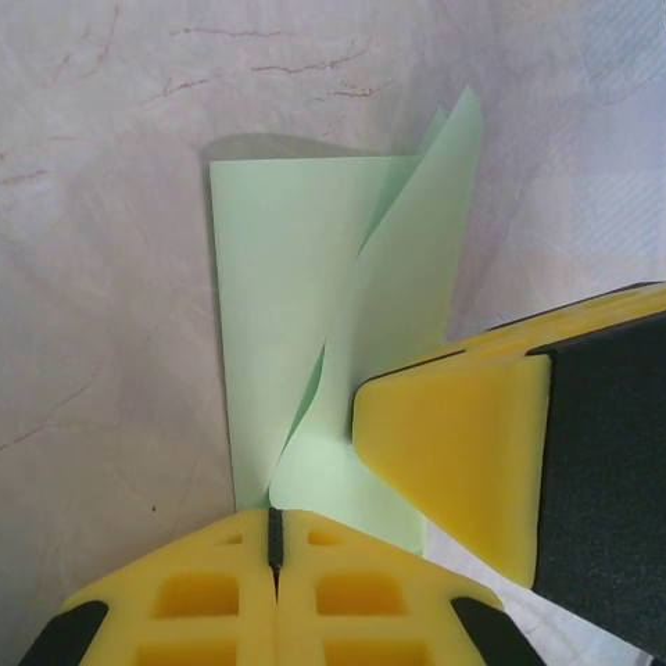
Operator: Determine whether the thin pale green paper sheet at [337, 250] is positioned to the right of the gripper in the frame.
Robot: Yes
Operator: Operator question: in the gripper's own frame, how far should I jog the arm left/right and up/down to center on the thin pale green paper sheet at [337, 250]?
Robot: 0.011 m to the right / 0.043 m up
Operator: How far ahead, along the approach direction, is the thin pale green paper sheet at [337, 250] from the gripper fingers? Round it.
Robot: 1 inch
